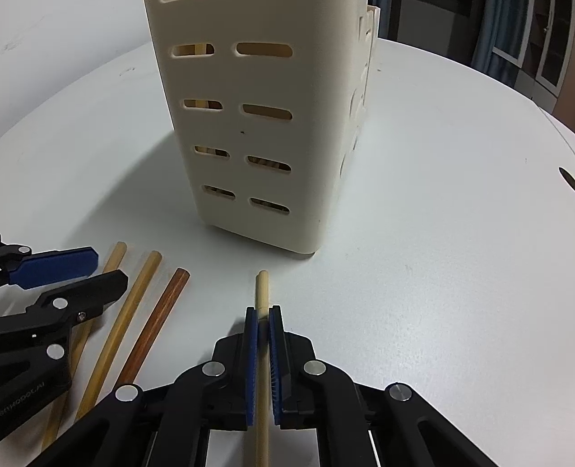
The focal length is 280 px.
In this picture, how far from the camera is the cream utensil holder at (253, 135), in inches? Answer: 3.6 in
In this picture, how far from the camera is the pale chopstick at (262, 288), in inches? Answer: 5.0 in
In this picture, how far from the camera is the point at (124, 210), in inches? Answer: 6.6 in
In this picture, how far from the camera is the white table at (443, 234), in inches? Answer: 6.5 in
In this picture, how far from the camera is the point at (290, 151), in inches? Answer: 3.6 in
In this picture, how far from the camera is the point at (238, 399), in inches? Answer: 2.7 in
